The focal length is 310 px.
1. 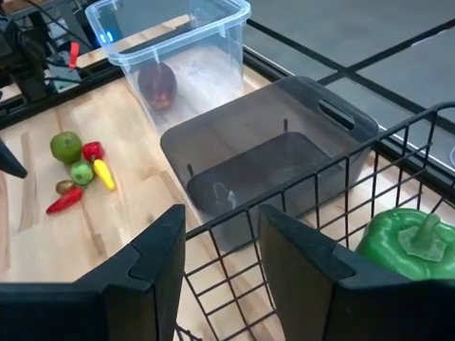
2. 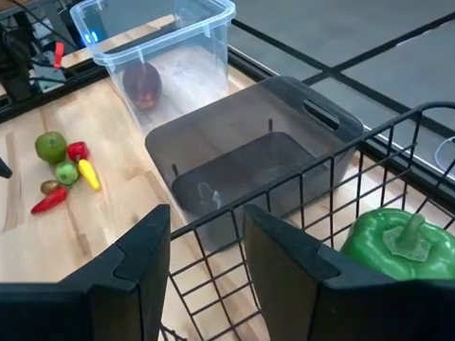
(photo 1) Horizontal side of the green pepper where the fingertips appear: left
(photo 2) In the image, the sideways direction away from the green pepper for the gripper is left.
